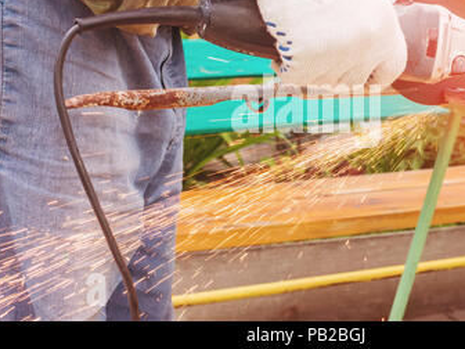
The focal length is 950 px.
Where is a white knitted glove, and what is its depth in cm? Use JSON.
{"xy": [328, 17], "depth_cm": 84.7}
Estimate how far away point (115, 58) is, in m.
1.010
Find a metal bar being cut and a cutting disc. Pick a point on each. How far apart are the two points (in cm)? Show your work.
Metal bar being cut: pixel (216, 94), depth ≈ 100.2 cm
Cutting disc: pixel (461, 11), depth ≈ 104.5 cm
Difference in the image plane ≈ 28.2 cm
Depth difference = 104.5 − 100.2 = 4.3 cm
Straight-line distance = √(difference in the image plane² + depth difference²) = √(28.2² + 4.3²) = 28.5 cm
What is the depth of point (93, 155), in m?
0.987
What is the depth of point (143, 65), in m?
1.058
